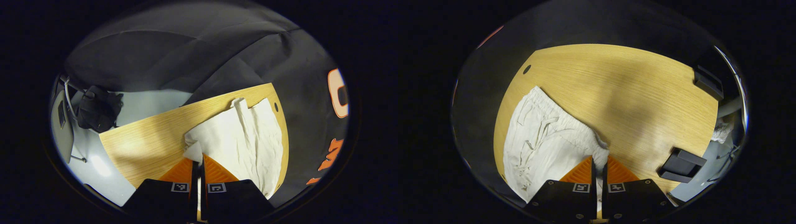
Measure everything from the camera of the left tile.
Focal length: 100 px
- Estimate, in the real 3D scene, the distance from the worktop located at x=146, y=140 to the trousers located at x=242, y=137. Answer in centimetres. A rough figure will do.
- ~20cm
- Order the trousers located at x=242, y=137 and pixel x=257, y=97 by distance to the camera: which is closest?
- Looks like the trousers located at x=242, y=137.
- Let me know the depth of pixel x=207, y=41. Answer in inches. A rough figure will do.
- 12in from the camera.
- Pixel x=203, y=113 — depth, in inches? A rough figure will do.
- Roughly 7in.
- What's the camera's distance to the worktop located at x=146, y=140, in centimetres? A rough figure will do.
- Looks like 12cm.
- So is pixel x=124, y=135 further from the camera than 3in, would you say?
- Yep.
